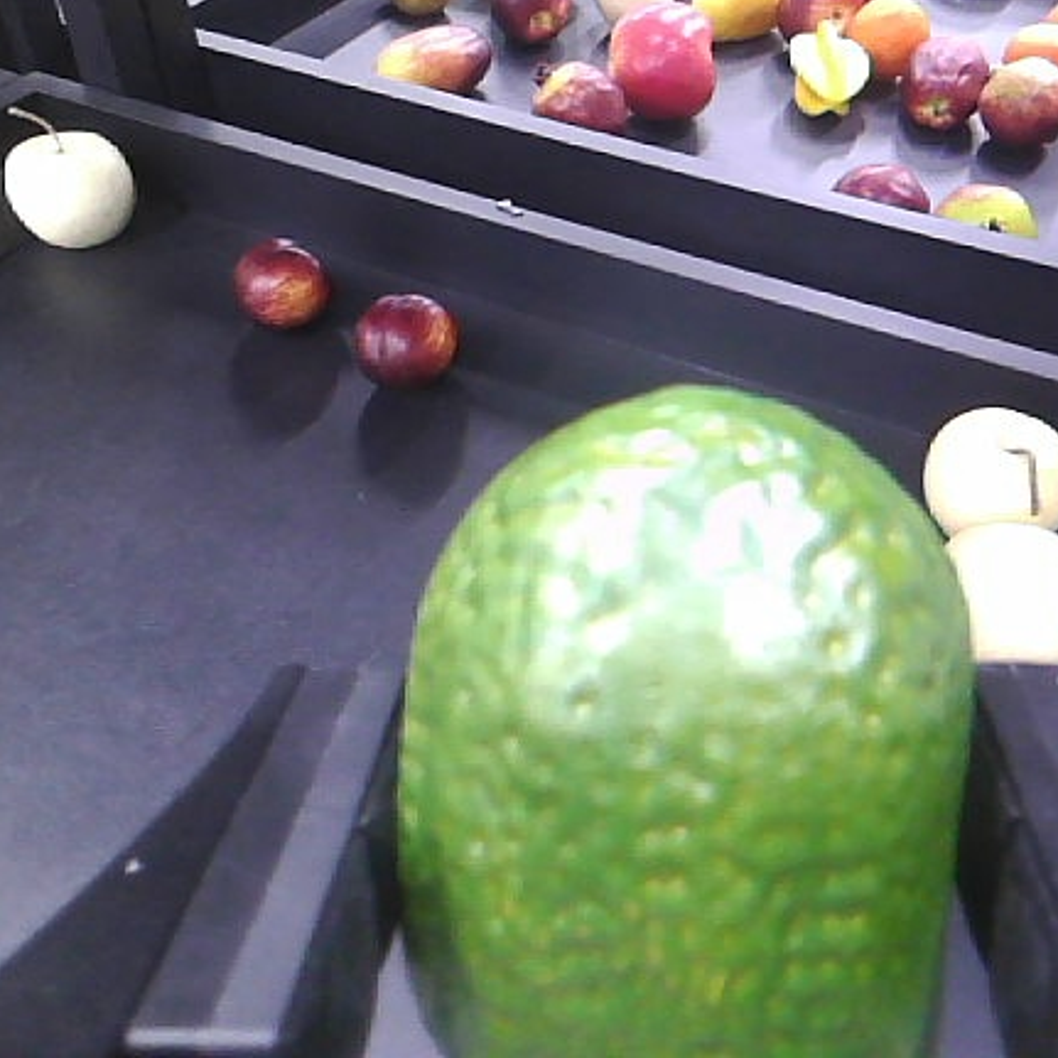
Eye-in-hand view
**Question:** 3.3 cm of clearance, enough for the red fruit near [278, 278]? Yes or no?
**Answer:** No

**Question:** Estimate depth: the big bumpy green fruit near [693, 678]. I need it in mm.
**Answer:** Roughly 103 mm.

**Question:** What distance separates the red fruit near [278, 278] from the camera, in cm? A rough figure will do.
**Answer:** Somewhere near 79 cm.

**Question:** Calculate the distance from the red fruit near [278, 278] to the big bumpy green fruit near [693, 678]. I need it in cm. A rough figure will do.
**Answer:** Somewhere around 74 cm.

